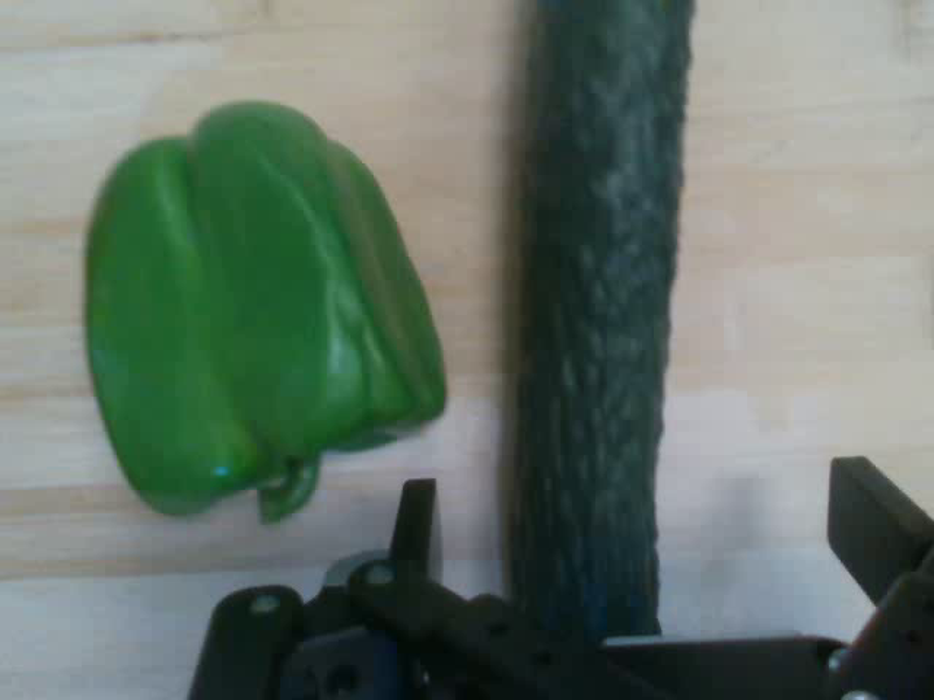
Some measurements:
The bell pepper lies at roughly 18.9 cm from the camera.
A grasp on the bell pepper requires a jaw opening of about 7.7 cm.
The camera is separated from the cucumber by 19.8 cm.
